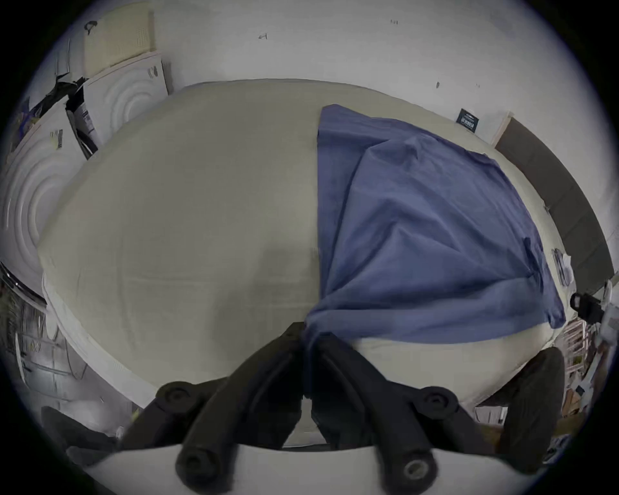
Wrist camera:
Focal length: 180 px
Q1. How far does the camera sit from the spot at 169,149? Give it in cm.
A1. 23.9 centimetres

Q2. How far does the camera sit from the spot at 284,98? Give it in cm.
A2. 40.2 centimetres

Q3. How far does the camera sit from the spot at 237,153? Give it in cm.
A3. 23.3 centimetres

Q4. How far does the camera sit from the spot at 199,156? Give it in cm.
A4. 22.6 centimetres

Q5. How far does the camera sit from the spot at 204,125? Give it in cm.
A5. 28.8 centimetres

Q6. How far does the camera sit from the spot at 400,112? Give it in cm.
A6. 47.4 centimetres

